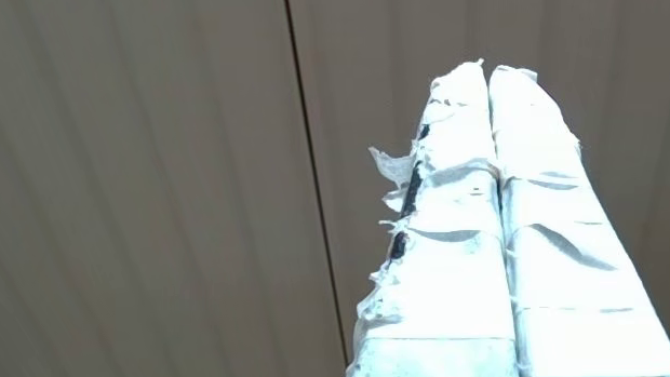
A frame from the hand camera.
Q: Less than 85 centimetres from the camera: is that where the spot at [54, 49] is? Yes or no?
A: Yes
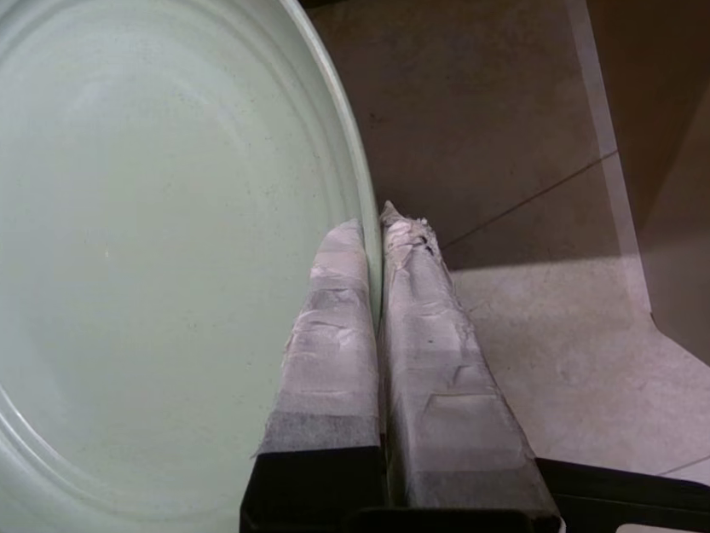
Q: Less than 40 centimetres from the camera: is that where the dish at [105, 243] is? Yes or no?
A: Yes
